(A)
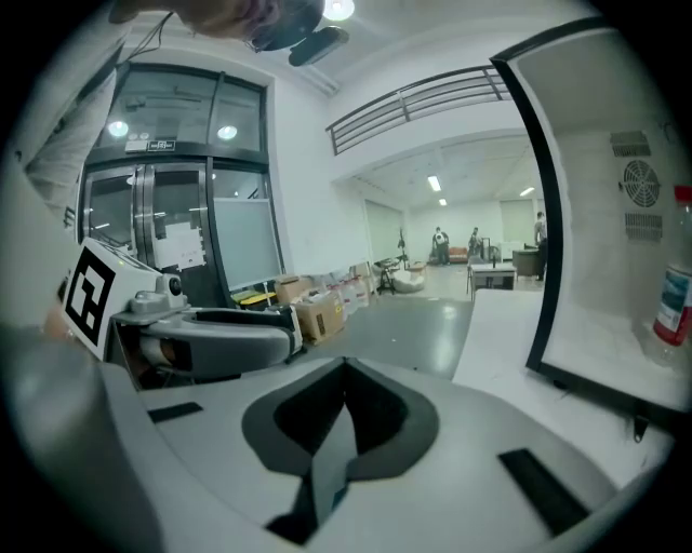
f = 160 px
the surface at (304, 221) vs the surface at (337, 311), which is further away surface at (304, 221)
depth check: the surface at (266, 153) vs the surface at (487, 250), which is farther surface at (487, 250)
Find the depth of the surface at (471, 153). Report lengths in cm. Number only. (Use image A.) 220
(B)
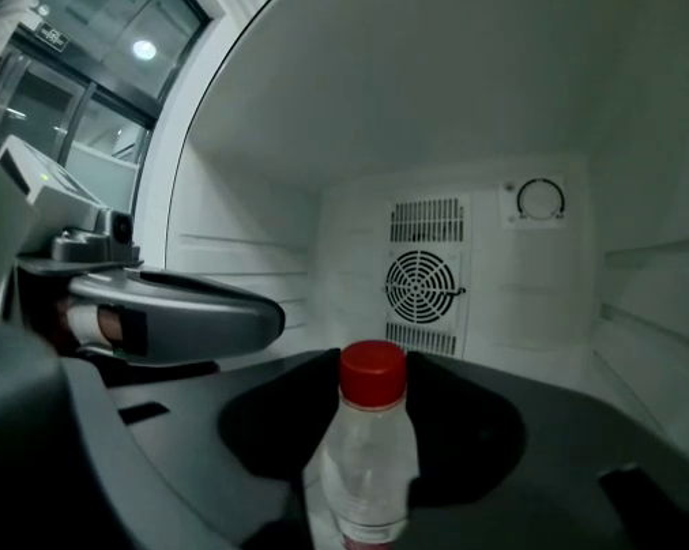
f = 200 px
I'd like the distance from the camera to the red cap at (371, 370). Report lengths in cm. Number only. 9
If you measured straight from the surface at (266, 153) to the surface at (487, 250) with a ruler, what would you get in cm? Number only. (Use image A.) 741
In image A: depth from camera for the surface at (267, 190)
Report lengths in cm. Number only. 227
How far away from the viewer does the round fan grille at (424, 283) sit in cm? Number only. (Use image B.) 21
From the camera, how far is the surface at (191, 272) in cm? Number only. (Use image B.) 21
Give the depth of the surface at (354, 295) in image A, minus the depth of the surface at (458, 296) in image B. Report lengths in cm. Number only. 238
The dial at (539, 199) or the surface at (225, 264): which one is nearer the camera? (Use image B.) dial at (539, 199)
